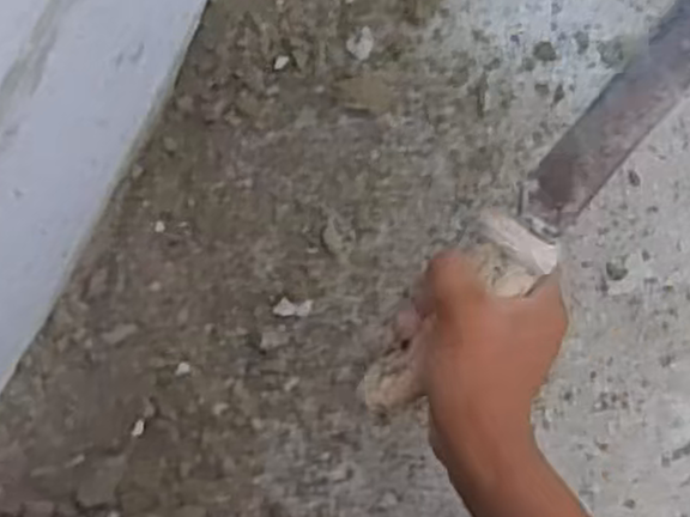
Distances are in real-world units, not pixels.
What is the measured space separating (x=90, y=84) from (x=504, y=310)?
221mm

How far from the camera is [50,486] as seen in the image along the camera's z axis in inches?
22.93

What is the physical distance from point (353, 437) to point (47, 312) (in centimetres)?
19.5

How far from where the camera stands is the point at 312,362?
0.609m

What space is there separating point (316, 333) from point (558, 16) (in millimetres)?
260

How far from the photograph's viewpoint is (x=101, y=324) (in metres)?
0.600

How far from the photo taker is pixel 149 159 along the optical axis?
0.602 meters

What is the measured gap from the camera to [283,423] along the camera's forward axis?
2.004ft

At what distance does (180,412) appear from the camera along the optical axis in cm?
59.7

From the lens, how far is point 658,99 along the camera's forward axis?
1.451ft

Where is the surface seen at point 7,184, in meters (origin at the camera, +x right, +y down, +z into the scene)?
(-0.134, -0.031, 0.416)

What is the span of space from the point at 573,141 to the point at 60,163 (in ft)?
0.812

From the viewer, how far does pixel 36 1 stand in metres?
0.370

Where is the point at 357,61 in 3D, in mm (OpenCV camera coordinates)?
(11, -126, 605)

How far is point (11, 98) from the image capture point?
389 millimetres

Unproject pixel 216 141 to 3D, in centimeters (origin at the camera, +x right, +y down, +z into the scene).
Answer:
(-7.5, -7.3, 60.4)
